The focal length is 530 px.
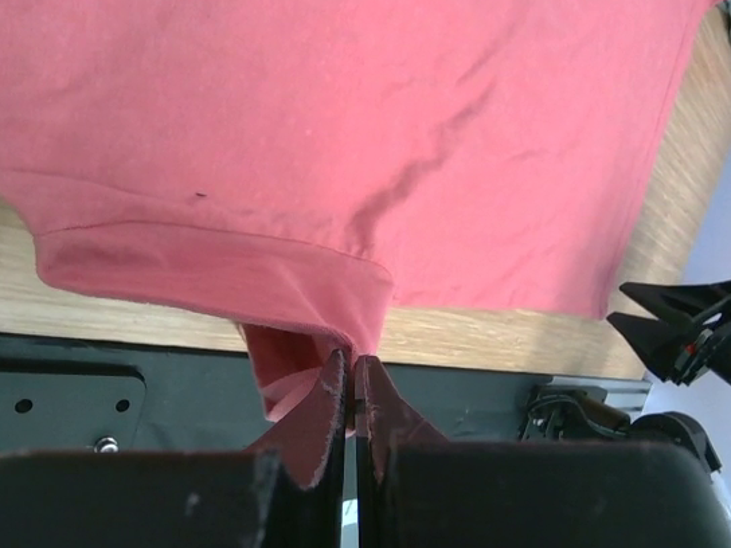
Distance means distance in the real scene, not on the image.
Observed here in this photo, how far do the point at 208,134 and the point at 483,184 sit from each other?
0.708 feet

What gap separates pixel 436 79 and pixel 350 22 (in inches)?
2.91

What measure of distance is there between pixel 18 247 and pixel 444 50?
0.255 m

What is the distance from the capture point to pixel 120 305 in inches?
9.38

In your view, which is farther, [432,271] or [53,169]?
[432,271]

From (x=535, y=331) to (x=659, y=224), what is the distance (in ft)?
0.919

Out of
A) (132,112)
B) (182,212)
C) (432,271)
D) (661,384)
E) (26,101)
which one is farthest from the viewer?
(661,384)

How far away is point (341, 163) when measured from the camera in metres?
0.300

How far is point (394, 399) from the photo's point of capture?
103mm

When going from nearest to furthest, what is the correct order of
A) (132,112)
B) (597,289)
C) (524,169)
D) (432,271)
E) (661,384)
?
(132,112) → (432,271) → (524,169) → (597,289) → (661,384)

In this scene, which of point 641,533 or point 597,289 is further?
point 597,289

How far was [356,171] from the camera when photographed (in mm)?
308

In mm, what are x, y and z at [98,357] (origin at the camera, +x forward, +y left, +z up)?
(237, 121, -38)

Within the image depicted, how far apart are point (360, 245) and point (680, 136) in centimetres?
50.8

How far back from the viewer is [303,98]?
271 millimetres

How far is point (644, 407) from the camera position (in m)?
0.828

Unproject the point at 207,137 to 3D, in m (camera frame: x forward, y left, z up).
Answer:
(0.244, 0.072, 0.062)

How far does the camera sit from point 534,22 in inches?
14.83

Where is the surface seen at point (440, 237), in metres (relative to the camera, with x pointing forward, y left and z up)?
(0.374, -0.053, 0.026)

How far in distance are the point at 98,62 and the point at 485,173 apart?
0.265 m

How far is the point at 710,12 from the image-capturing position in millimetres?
589

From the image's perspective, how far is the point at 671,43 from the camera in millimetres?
536

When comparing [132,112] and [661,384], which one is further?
[661,384]
